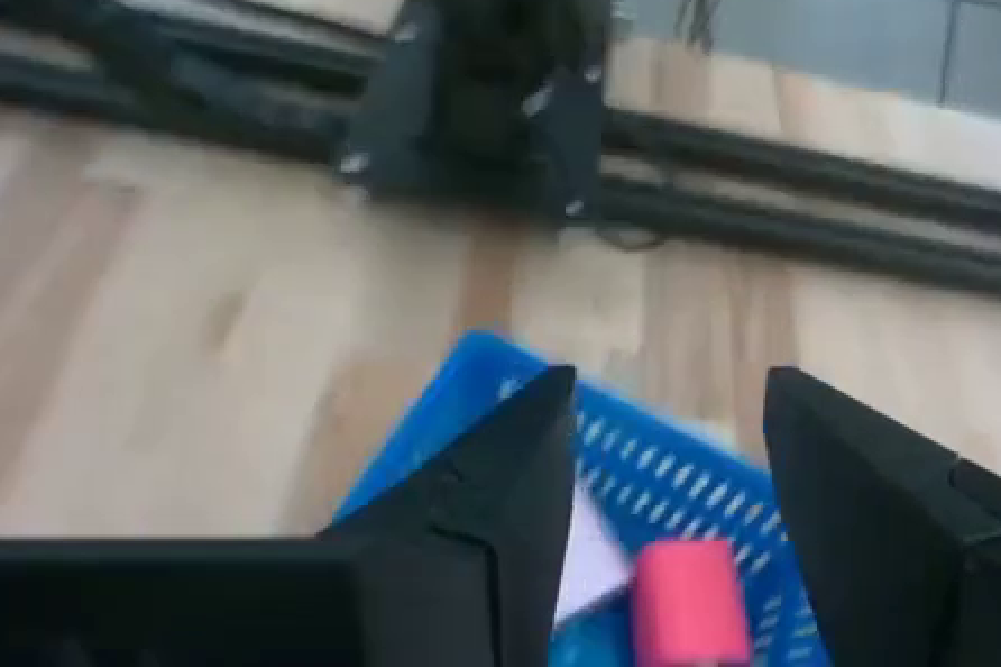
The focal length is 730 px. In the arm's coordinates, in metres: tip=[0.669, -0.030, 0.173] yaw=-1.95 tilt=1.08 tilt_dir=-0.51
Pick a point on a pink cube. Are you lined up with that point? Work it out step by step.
Pink cube: pixel (685, 600)
Spot straight below the gripper: (502, 660)
Offset right in the image ≈ 0.051 m
Offset up in the image ≈ 0.012 m
Image right, in the arm's axes = (cos(yaw), sin(yaw)) = (cos(-1.95), sin(-1.95)) = (-0.370, -0.929)
Image up, in the arm's axes = (-sin(yaw), cos(yaw)) = (0.929, -0.370)
Move = offset right · image right + offset up · image up = 0.051 · (-0.370, -0.929) + 0.012 · (0.929, -0.370) = (-0.008, -0.052) m
Goal = tip + move = (0.669, -0.030) + (-0.008, -0.052) = (0.661, -0.082) m
Length of the move = √((-0.008)² + (-0.052)²) = 0.053 m
Lined up (within 0.02 m)? 0.053 ≥ 0.02, so no
